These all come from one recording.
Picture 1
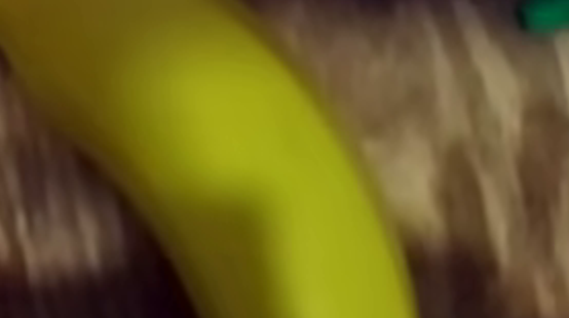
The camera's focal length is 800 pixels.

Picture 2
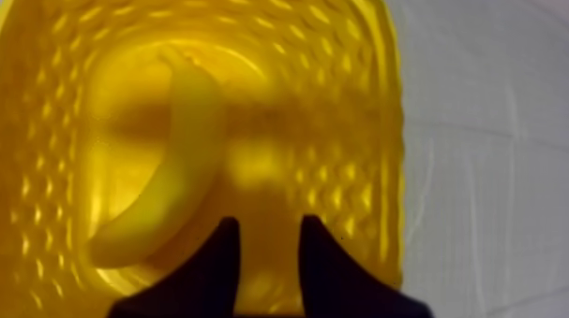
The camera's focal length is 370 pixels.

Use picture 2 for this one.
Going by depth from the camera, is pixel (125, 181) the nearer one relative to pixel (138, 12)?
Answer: nope
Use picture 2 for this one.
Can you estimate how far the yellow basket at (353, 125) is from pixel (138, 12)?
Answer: The distance is about 13.8 centimetres.
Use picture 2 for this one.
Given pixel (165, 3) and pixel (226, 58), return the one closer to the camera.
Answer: Looks like pixel (165, 3).
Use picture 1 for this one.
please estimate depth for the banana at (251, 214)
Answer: Estimated at 10.3 centimetres.
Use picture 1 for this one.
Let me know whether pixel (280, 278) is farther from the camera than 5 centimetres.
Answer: yep
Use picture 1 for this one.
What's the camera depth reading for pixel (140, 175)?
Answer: Maybe 10.7 centimetres.
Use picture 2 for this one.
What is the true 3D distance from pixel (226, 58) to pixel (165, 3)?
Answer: approx 5.8 centimetres
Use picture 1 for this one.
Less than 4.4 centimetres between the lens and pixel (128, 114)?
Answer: nope
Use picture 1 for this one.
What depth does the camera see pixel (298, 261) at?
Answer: The camera is 10.3 centimetres from pixel (298, 261).
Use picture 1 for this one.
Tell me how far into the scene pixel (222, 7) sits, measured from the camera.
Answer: Around 11.2 centimetres.
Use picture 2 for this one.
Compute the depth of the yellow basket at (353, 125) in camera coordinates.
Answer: It's about 19.5 centimetres away.
